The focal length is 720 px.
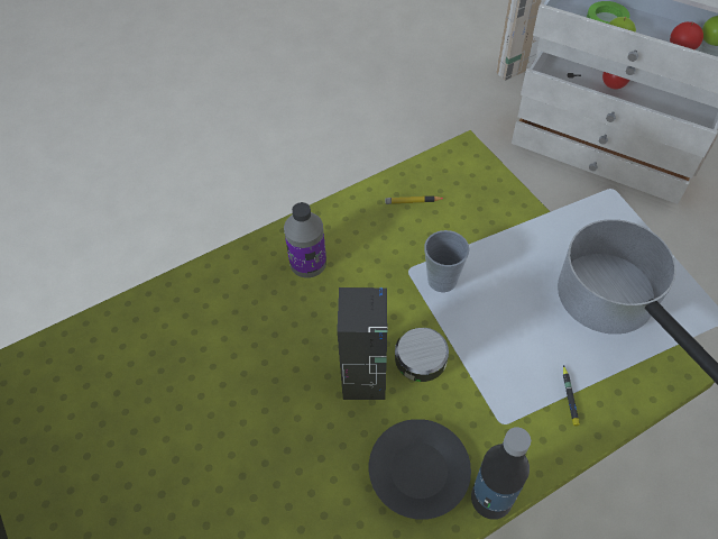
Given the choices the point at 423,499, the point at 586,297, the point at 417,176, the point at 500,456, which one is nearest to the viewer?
the point at 500,456

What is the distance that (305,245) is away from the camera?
1.18m

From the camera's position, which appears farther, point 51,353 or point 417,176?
point 417,176

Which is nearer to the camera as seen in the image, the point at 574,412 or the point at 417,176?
the point at 574,412

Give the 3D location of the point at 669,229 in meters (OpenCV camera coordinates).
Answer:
(0.961, -0.123, 2.216)

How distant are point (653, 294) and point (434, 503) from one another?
1.739 feet

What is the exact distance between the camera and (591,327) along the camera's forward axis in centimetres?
118.7

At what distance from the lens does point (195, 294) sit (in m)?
1.25

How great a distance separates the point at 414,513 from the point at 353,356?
23.9cm

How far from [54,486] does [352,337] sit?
0.51 metres

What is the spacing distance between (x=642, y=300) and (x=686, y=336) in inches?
6.52

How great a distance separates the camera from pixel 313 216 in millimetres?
1180

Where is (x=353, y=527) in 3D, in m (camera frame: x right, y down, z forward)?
(-0.007, 0.366, 1.018)

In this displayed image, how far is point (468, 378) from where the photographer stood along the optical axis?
114.6cm

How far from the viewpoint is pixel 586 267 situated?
125.8 centimetres

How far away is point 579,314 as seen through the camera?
3.886 feet

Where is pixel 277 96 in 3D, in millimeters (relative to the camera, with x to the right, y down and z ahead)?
(-294, -627, 2590)

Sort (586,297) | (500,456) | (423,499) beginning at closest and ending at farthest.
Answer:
(500,456)
(423,499)
(586,297)

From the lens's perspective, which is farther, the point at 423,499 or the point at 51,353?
the point at 51,353

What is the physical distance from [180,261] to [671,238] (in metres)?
1.51

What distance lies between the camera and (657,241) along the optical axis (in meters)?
1.18

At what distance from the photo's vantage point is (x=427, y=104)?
2.55 m

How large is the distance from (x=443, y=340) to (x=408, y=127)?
1473mm
